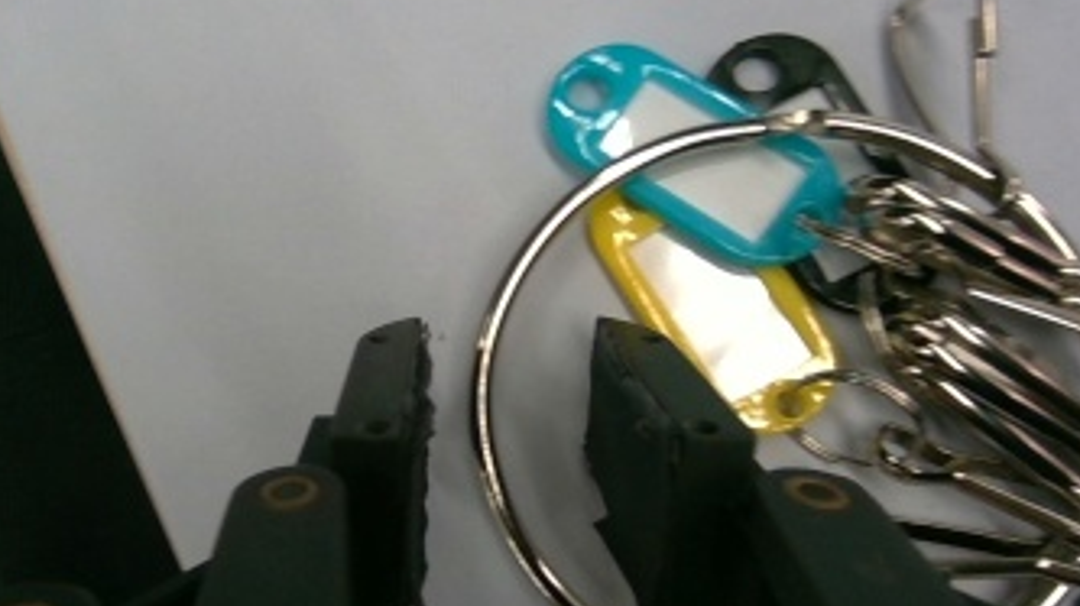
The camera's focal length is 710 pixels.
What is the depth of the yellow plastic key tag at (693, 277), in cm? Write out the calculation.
True size ≈ 4.4 cm
Edge pixels: (610, 196), (821, 401)
Size in pixels = √((821 − 610)² + (401 − 196)²) = 294 px
Depth = focal length × true size / size in pixels = 710 × 4.4 / 294 = 10.6 cm
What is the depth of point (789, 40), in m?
0.111
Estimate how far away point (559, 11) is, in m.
0.121
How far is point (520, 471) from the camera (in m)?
0.114
